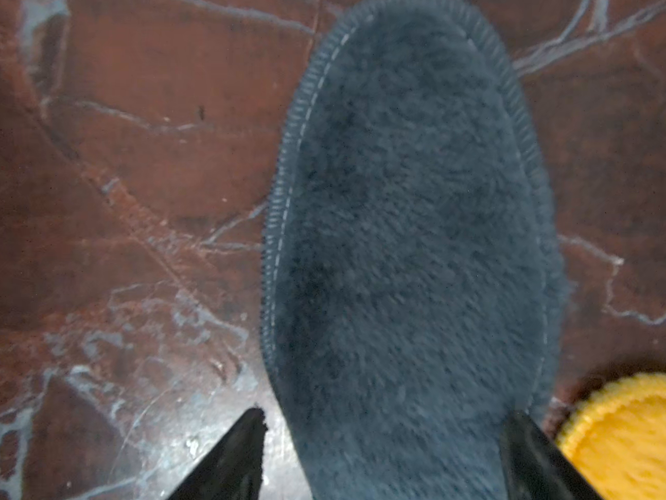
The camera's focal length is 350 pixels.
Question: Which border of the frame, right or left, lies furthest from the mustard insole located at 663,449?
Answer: left

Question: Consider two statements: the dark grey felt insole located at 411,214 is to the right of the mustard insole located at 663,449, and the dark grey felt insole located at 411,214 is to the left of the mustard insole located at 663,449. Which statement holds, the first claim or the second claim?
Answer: the second claim

